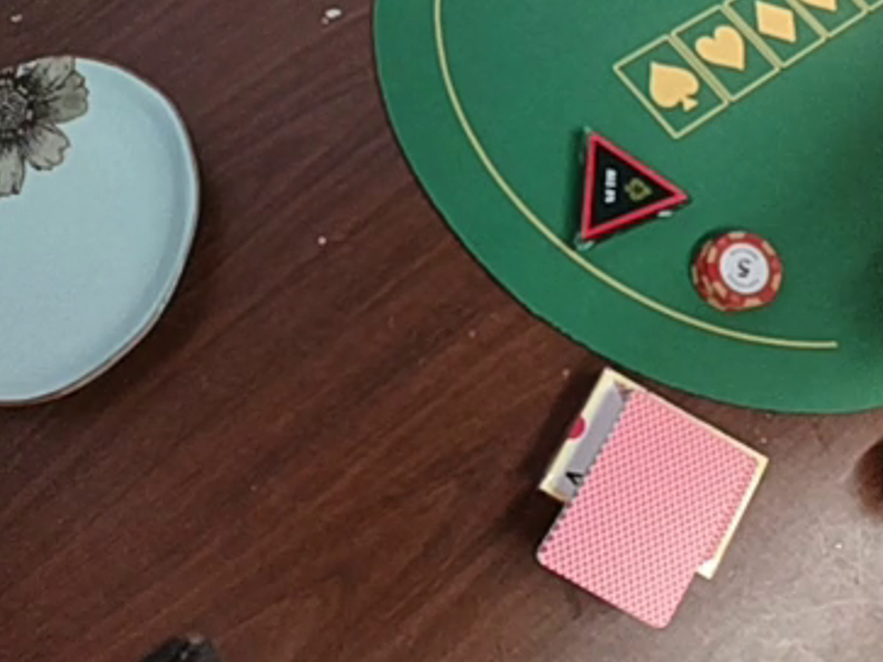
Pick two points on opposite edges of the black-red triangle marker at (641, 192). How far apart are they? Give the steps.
True size: about 5.5 cm
Opposite edges: (584, 188), (688, 197)
Size in the image = sqrt((688 - 584)^2 + (197 - 188)^2) = 104 px
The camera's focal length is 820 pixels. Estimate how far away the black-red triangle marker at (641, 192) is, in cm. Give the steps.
Distance = focal length * true size / size in the image = 820 * 5.5 / 104 = 43.4 cm
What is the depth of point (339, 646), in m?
0.346
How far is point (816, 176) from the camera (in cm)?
44.8
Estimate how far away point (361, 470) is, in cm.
37.3
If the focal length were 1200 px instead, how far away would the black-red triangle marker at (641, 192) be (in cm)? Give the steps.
Distance = focal length * true size / size in the image = 1200 * 5.5 / 104 = 63.5 cm
